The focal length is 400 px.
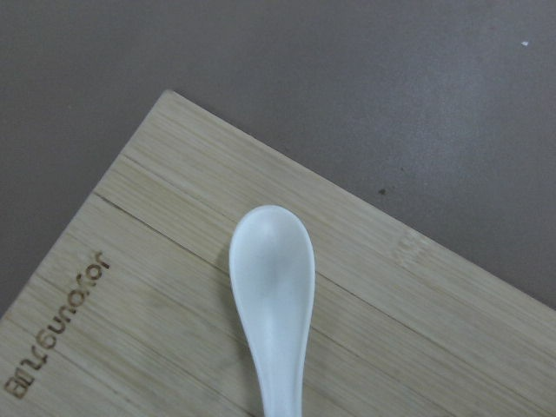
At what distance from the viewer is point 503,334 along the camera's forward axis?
0.182m

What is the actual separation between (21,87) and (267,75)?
134 millimetres

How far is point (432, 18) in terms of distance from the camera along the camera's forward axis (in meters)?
0.230

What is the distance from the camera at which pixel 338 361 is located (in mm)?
178

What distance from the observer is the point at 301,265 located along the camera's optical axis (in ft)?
0.562

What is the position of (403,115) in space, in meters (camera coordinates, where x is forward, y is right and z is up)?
(0.218, 0.068, 0.050)

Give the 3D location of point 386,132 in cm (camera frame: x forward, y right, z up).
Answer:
(21.6, 5.8, 4.0)

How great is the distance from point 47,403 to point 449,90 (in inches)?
9.85

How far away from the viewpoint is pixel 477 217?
0.208 meters

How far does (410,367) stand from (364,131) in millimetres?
118

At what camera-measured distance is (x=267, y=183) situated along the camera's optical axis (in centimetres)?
19.4

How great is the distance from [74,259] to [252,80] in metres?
0.128

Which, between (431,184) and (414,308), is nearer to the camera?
(414,308)

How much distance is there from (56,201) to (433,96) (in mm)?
207

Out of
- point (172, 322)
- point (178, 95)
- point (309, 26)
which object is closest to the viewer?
point (172, 322)

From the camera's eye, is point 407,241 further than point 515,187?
No

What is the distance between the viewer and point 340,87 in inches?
8.69

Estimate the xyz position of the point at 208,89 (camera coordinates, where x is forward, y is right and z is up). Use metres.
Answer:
(0.219, -0.039, 0.064)

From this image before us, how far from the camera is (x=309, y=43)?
0.225 meters

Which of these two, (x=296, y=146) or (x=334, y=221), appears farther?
(x=296, y=146)

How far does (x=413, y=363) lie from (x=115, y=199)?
157 mm

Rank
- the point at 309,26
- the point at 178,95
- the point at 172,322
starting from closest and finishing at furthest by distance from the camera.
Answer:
1. the point at 172,322
2. the point at 178,95
3. the point at 309,26

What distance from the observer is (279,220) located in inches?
6.67
